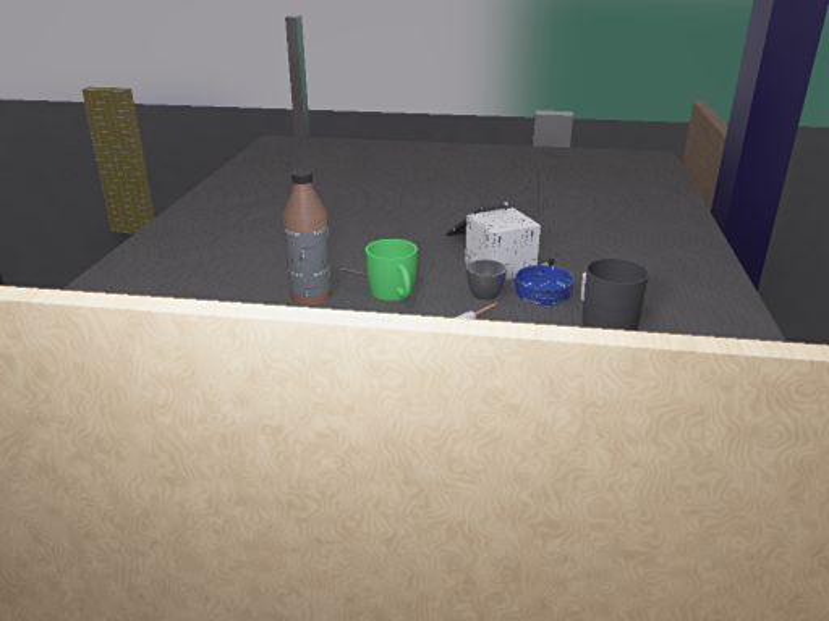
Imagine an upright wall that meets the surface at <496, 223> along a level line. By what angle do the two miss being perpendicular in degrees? About 1°.
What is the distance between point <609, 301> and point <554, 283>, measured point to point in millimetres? About 183 mm.
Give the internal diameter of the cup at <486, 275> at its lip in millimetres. About 59 mm.
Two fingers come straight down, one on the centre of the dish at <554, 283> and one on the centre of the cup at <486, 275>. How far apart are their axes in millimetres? About 93 mm.
